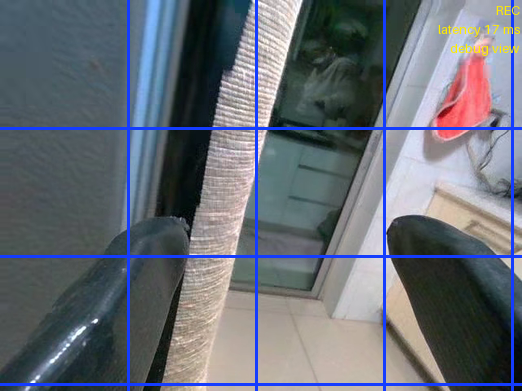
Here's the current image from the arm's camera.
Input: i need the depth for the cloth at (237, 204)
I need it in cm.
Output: 11.6 centimeters
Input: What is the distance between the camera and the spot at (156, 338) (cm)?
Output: 8.0 centimeters
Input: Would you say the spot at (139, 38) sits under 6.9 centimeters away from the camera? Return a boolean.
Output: False
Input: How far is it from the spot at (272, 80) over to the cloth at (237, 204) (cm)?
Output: 4.3 centimeters
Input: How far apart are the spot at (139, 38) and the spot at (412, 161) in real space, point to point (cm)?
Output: 118.1 centimeters
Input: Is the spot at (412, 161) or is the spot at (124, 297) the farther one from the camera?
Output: The spot at (412, 161)
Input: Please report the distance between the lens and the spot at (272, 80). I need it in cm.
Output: 10.4 centimeters
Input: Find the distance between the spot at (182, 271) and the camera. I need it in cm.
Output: 10.0 centimeters
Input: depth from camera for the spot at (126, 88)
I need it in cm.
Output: 9.6 centimeters
